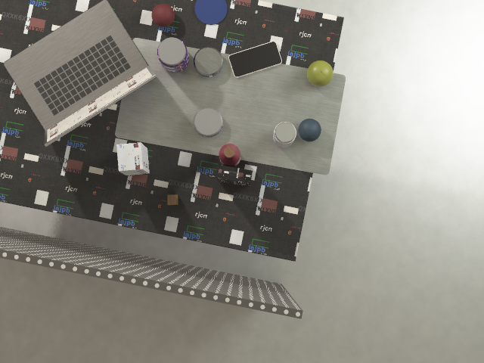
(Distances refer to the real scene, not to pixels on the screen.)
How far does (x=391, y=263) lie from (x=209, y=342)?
0.727 metres

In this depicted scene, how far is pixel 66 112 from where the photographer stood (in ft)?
10.460

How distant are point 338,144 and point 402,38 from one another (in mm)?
463

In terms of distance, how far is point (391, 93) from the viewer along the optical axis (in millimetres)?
4080

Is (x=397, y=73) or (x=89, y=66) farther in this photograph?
(x=397, y=73)

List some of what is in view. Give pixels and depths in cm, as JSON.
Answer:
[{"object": "bottle", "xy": [230, 155], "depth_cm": 296.2}, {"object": "laptop", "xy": [79, 70], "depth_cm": 319.4}]

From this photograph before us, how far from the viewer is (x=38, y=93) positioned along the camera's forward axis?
3191mm

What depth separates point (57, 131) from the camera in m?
3.049

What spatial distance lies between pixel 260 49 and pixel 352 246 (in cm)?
111.3

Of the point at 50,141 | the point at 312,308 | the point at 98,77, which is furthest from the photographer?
the point at 312,308

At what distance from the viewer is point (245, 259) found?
405.0cm

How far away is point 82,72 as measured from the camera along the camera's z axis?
3193 millimetres

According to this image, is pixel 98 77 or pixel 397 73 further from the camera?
pixel 397 73

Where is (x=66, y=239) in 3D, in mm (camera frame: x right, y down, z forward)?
(-648, 213, 4055)

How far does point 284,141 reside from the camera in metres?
3.059

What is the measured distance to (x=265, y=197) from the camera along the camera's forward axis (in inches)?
125.50

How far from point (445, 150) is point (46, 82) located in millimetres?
1596

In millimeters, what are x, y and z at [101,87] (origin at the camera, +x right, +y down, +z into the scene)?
(-407, -273, 3192)
